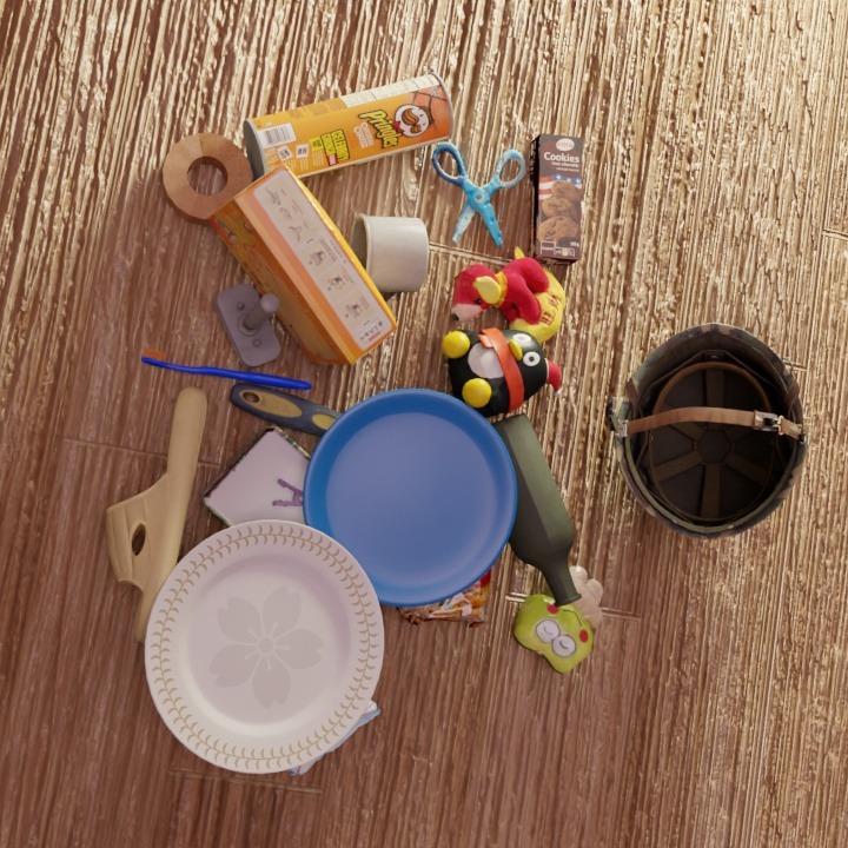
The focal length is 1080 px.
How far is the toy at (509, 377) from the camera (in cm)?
116.5
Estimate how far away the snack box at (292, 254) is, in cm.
109.5
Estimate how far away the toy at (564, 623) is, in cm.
118.8
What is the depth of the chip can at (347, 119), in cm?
116.4
